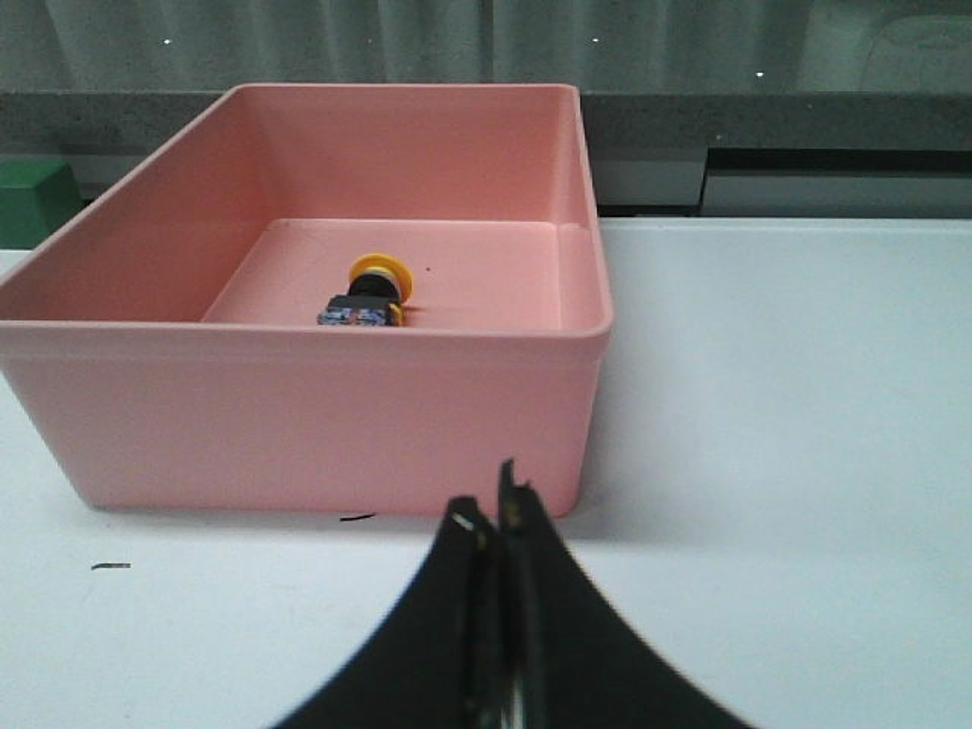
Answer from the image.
Tell me how far the end effector's fingertips are from the pink rectangular plastic bin seen at column 306, row 418. No need to be exact. Answer in a sentence.
The Euclidean distance from the gripper fingertips to the pink rectangular plastic bin seen at column 306, row 418 is 19 cm.

